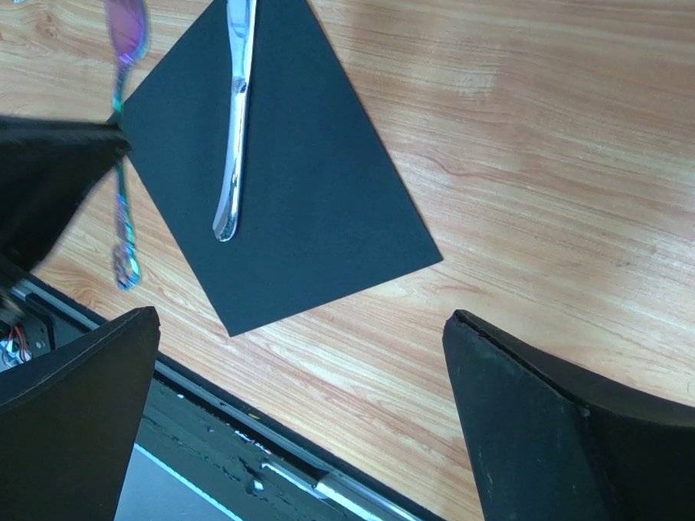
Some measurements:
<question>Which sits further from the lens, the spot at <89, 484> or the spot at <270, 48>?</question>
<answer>the spot at <270, 48></answer>
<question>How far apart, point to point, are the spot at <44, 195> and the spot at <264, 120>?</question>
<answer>about 0.146 meters</answer>
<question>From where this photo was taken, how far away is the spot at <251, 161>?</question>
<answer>about 0.323 meters</answer>
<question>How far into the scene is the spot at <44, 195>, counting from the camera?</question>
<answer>about 0.198 meters</answer>
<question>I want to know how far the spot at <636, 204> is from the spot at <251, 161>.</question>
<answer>about 0.217 meters</answer>
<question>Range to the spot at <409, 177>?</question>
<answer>about 0.276 meters</answer>
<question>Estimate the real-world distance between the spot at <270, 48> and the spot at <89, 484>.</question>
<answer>about 0.254 meters</answer>
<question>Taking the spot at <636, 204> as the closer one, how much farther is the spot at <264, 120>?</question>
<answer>about 0.074 meters</answer>
